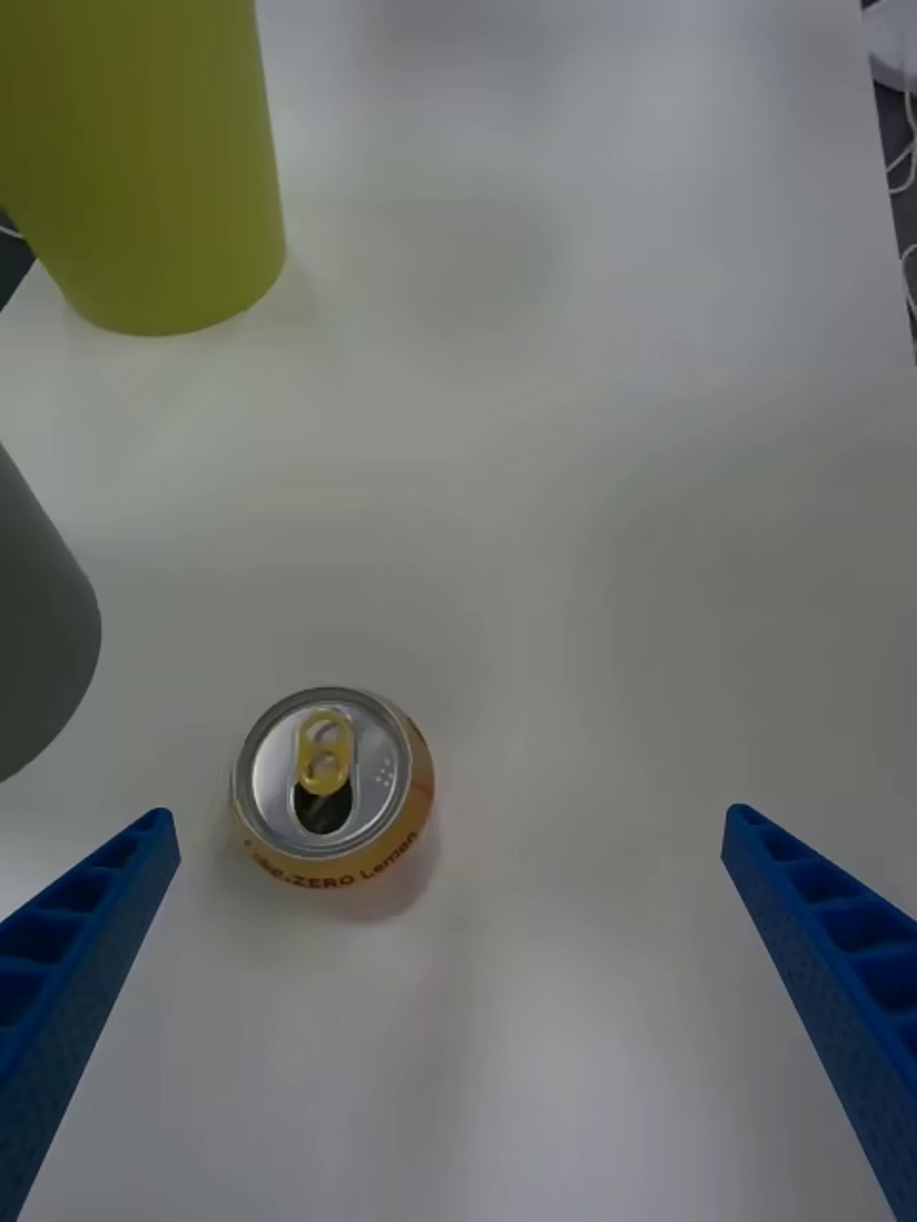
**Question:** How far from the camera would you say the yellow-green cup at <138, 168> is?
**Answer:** about 395 mm

